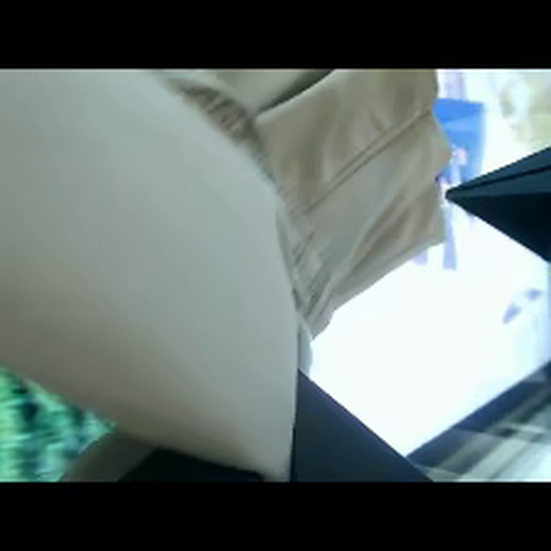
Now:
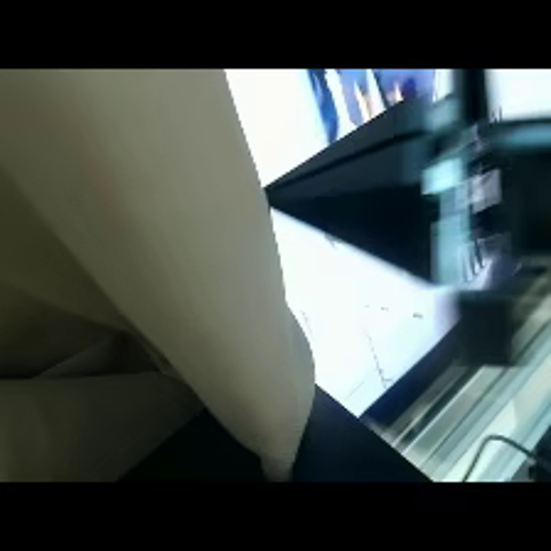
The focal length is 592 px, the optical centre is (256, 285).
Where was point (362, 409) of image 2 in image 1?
[402, 448]
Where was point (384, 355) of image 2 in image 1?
[422, 409]
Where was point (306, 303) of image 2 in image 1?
[374, 346]
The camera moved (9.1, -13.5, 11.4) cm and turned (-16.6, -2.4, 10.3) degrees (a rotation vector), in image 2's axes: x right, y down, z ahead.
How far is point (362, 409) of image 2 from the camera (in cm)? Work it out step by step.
In image 1: (402, 448)
Lens distortion: small
With the camera's turn undone = (402, 448) rotated by (16.6, 2.4, -10.3) degrees = (435, 244)
Disparity in y = 244 - 409 = -165 px
Pixels from centre = 244 - 285 = -41 px
Depth = (focal length * move down - pixels from centre * move ahead) / disparity = (592 * (-13.5) - (-41) * 11.4) / (-165) = (-7992 - (-467.4)) / (-165) = -7524.6 / (-165) = 45.6 cm
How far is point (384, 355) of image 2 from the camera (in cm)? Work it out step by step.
In image 1: (422, 409)
Lens distortion: small
With the camera's turn undone = (422, 409) rotated by (16.6, 2.4, -10.3) degrees = (451, 203)
Disparity in y = 203 - 355 = -152 px
Pixels from centre = 203 - 285 = -82 px
Depth = (focal length * move down - pixels from centre * move ahead) / disparity = (592 * (-13.5) - (-82) * 11.4) / (-152) = (-7992 - (-934.8)) / (-152) = -7057.2 / (-152) = 46.4 cm
